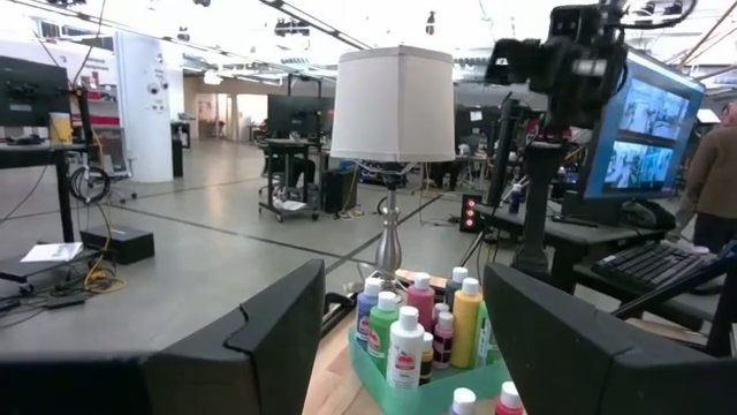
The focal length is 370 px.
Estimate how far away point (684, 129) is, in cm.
116.5
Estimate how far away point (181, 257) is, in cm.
268.7
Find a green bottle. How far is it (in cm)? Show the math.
Position in the image: (385, 312)
Edge pixels: (373, 362), (389, 291)
Size in the image = sqrt((389 - 373)^2 + (362 - 291)^2) = 73 px
Physical size: about 11.0 cm
Depth = focal length * physical size / size in the image = 370 * 11.0 / 73 = 55.8 cm
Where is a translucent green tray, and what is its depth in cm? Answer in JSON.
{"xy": [489, 374], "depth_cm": 55.2}
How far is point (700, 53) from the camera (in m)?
4.297
